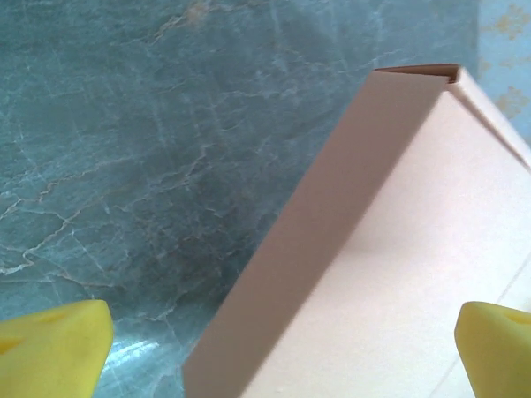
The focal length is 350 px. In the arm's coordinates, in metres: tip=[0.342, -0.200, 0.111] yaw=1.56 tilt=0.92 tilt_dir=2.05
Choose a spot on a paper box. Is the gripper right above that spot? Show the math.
Paper box: at (398, 241)
Going straight down, the gripper lands at: (119, 257)
Error right in the image ≈ 0.043 m
Error up in the image ≈ 0.015 m
Image right, in the arm's axes = (cos(yaw), sin(yaw)) = (cos(1.56), sin(1.56)) = (0.011, 1.000)
Image up, in the arm's axes = (-sin(yaw), cos(yaw)) = (-1.000, 0.011)
Move = error right × image right + error up × image up = 0.043 × (0.011, 1.000) + 0.015 × (-1.000, 0.011) = (-0.015, 0.043) m
Target = tip + move = (0.342, -0.200) + (-0.015, 0.043) = (0.327, -0.157) m
Length of the move = √((-0.015)² + 0.043²) = 0.046 m
Lined up (within 0.02 m)? 0.046 ≥ 0.02, so no
